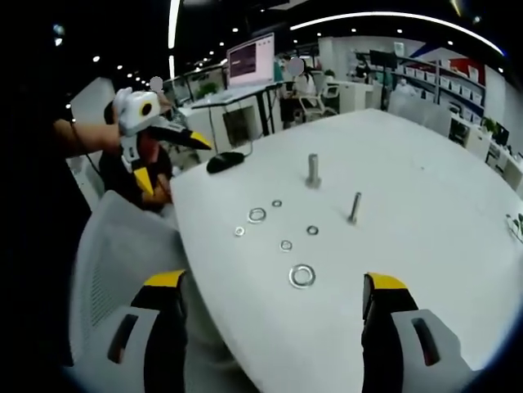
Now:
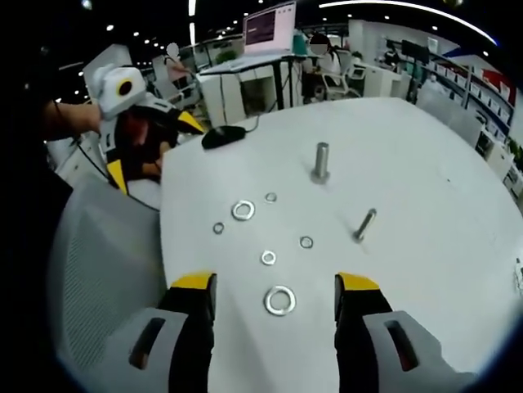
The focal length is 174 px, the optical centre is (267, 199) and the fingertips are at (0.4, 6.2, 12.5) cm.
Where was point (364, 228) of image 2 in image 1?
[354, 210]
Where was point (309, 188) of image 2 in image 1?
[306, 192]
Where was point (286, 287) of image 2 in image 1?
[304, 265]
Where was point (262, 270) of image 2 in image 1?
[282, 256]
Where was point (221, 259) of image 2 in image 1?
[245, 255]
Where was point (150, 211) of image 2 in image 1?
[170, 229]
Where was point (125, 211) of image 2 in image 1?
[146, 228]
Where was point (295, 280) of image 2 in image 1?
[310, 259]
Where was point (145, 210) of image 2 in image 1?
[164, 228]
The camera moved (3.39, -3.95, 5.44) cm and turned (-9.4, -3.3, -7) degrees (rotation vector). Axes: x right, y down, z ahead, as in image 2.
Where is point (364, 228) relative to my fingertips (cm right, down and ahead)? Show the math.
In image 1: (354, 210)
Lens distortion: large, but it mostly cancels out here
Without the rotation = (354, 210) rotated by (9.4, 3.3, 7) degrees = (366, 193)
Shift in y = 193 - 228 = -35 px
Pixels from centre = 193 - 199 = -6 px
Depth = (focal length × move down - pixels from centre × move ahead) / shift = (174 × (-3.95) - (-6) × 5.44) / (-35) = (-687.3 - (-32.64)) / (-35) = -654.66 / (-35) = 18.7 cm
Right of the camera ≈ 11.7 cm
Down from the camera ≈ 3.4 cm
From the fingertips = (right, down, depth) - fingertips = (11.7, 3.4, 18.7) - (0.4, 6.2, 12.5) = (11.3, -2.8, 6.2) cm
Would closing now pinch that exact spot? no
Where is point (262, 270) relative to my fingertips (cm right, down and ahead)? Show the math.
In image 1: (282, 256)
Lens distortion: small
Without the rotation = (282, 256) rotated by (9.4, 3.3, 7) degrees = (286, 228)
Shift in y = 228 - 270 = -42 px
Pixels from centre = 228 - 199 = 29 px
Depth = (focal length × move down - pixels from centre × move ahead) / shift = (174 × (-3.95) - 29 × 5.44) / (-42) = (-687.3 - 157.76) / (-42) = -845.06 / (-42) = 20.1 cm
Right of the camera ≈ -0.7 cm
Down from the camera ≈ 8.6 cm
From the fingertips = (right, down, depth) - fingertips = (-0.7, 8.6, 20.1) - (0.4, 6.2, 12.5) = (-1.1, 2.4, 7.6) cm
Would closing now pinch that exact spot? no
